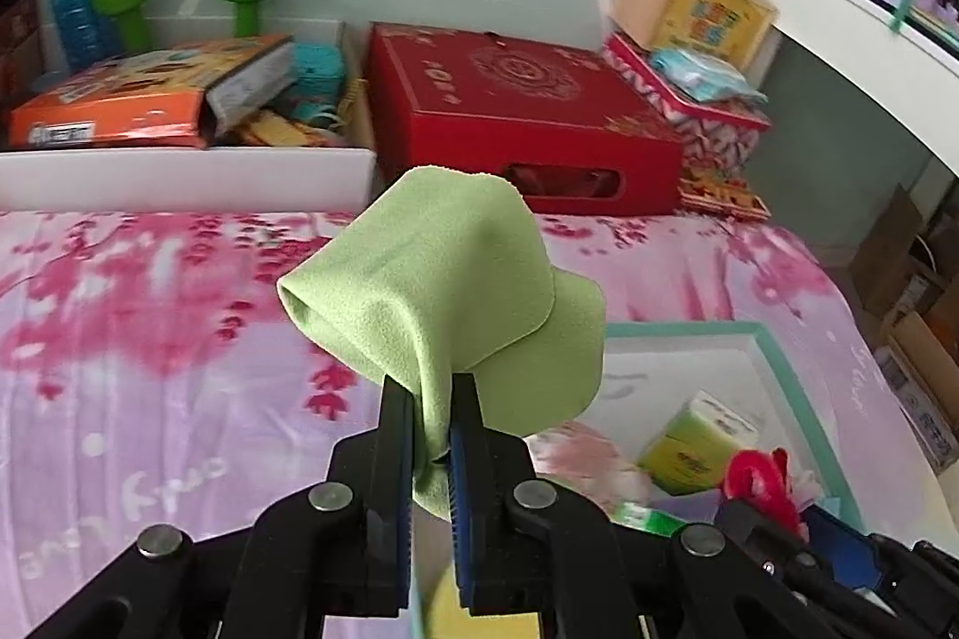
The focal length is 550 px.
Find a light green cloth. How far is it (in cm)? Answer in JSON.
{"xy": [440, 283], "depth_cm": 12.1}
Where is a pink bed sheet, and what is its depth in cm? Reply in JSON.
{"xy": [1, 395], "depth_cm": 23.9}
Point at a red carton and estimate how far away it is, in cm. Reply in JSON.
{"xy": [534, 114], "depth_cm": 51.5}
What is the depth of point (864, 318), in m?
1.22
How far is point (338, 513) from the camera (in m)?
0.07
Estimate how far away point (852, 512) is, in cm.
24.2
